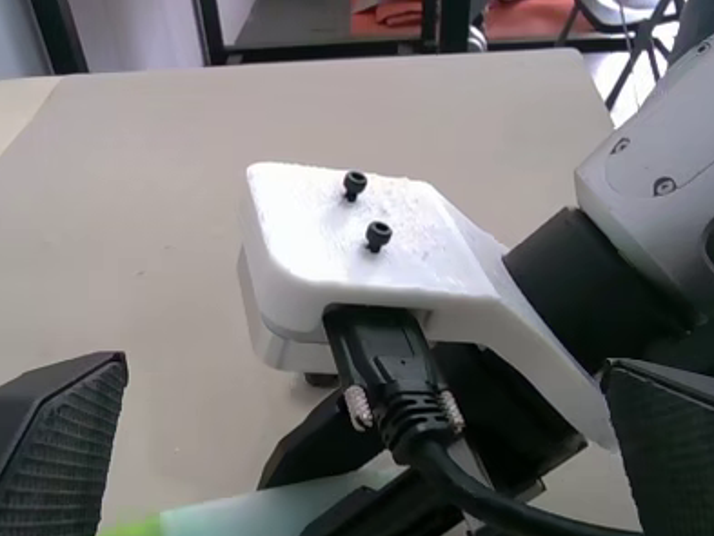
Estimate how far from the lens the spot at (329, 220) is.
That's 0.174m.
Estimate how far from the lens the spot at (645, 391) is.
That's 0.093m.
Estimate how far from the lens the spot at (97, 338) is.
That's 0.330m.
